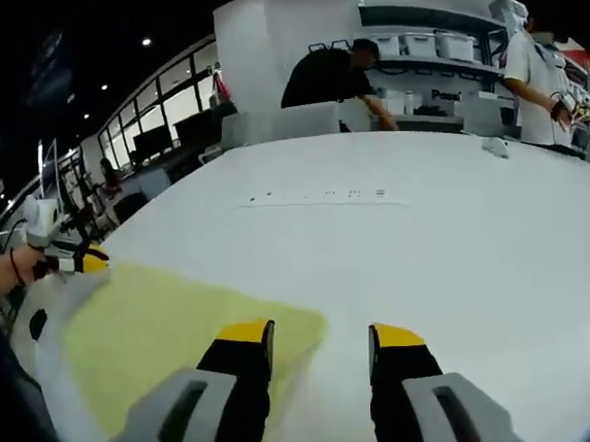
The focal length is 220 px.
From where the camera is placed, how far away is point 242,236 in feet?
0.988

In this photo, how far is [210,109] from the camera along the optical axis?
2258mm

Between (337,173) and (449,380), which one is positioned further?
(337,173)

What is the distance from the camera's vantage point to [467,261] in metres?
0.166

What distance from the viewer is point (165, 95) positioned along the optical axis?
3.156 meters

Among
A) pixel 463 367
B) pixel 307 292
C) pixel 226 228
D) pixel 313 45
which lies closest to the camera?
pixel 463 367

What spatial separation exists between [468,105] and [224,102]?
8.297 feet

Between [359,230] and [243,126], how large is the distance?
80.82 inches

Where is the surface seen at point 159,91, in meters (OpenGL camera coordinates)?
(-2.774, 2.559, -3.133)

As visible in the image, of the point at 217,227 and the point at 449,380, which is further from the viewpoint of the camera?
the point at 217,227

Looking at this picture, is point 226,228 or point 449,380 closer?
point 449,380

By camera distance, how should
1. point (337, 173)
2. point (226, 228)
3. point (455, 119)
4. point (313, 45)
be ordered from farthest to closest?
point (313, 45), point (455, 119), point (337, 173), point (226, 228)

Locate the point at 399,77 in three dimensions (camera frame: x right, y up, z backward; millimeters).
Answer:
(1089, 1581, -1789)

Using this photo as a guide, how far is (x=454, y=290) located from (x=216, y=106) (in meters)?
2.718

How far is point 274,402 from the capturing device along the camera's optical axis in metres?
0.109

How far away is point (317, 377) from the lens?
0.398 feet

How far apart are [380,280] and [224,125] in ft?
7.855

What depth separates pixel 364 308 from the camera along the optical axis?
0.162 m

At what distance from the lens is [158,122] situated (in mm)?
3485

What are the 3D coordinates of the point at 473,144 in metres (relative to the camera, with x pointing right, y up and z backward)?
(0.567, 0.254, -0.493)

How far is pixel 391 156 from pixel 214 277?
469 millimetres

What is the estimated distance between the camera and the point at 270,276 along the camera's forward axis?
0.222 m

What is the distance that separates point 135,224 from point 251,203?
0.376 metres
